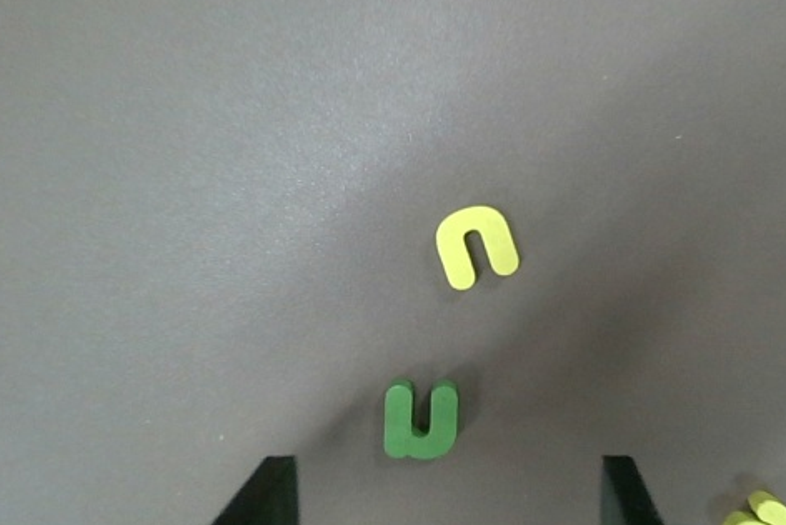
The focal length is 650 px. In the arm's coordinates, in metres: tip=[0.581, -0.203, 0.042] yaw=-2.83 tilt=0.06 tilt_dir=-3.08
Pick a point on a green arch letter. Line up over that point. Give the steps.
Green arch letter: at (422, 419)
Where the gripper would land: (449, 416)
Offset right in the picture ≈ -0.009 m
Offset up in the picture ≈ -0.004 m
Picture right, in the arm's axes = (cos(yaw), sin(yaw)) = (cos(-2.83), sin(-2.83)) = (-0.952, -0.307)
Picture up, in the arm's axes = (-sin(yaw), cos(yaw)) = (0.307, -0.952)
Move = offset right × picture right + offset up × picture up = -0.009 × (-0.952, -0.307) + (-0.004) × (0.307, -0.952) = (0.007, 0.007) m
Target = tip + move = (0.581, -0.203) + (0.007, 0.007) = (0.588, -0.196) m
Length of the move = √(0.007² + 0.007²) = 0.010 m
Lined up before the move (within 0.02 m)? 0.010 < 0.02, so yes
